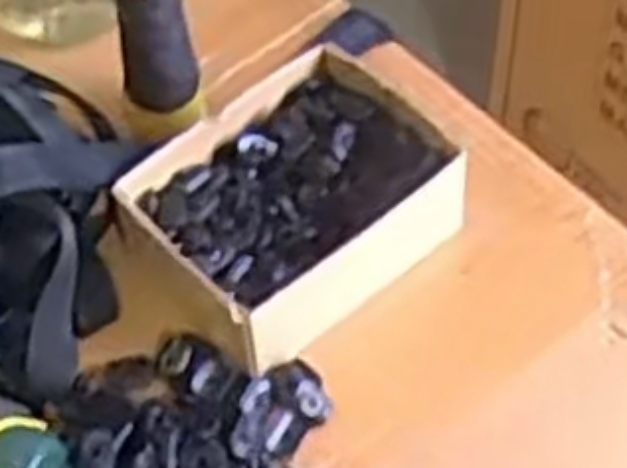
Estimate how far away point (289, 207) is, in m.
0.613
